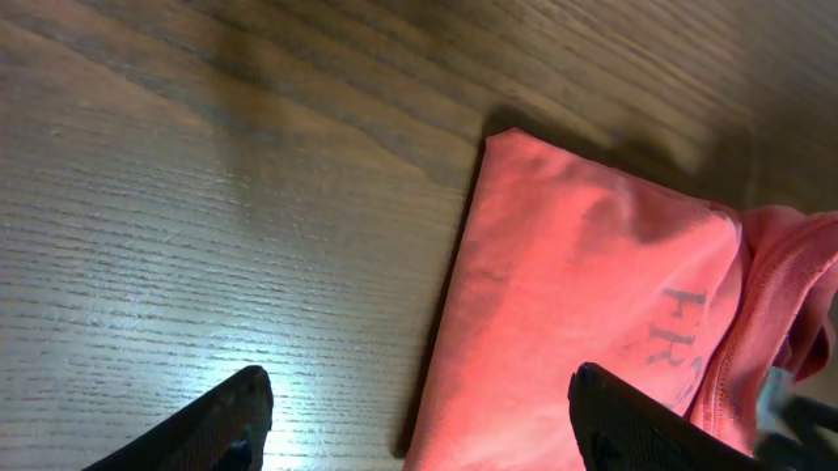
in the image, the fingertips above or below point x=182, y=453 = above
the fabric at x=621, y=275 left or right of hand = right
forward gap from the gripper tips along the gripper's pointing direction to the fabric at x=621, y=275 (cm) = 9.5
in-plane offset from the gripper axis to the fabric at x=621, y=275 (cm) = right 9.1, down 2.8
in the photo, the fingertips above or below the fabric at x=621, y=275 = below
